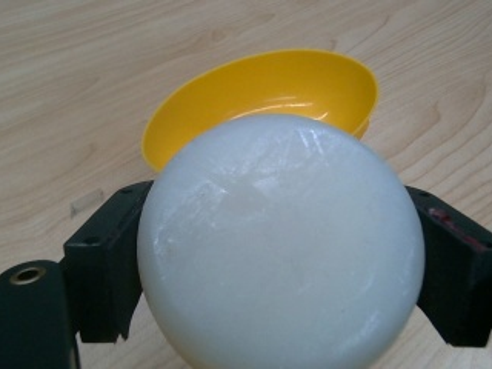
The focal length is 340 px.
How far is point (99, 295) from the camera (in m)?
0.068
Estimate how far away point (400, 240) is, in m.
0.071
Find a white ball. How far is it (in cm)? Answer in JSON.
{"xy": [280, 249], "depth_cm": 6.8}
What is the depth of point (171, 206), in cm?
7.3
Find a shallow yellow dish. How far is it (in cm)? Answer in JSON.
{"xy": [312, 83], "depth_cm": 19.4}
